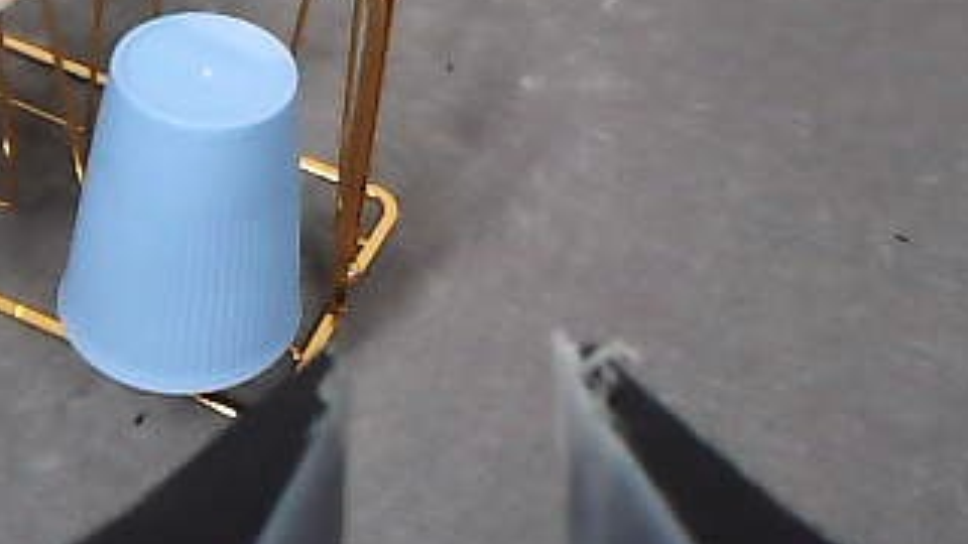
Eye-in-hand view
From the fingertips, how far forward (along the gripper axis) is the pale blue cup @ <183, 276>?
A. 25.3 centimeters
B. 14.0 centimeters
A

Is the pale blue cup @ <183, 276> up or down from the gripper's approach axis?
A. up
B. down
B

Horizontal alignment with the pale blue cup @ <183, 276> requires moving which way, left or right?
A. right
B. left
B

